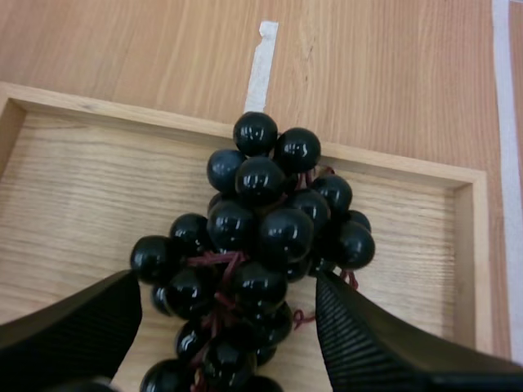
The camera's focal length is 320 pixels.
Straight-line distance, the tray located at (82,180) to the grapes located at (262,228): 10.9 cm.
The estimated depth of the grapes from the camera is 11.5 cm.
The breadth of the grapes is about 2.0 cm.
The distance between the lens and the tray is 16.6 cm.
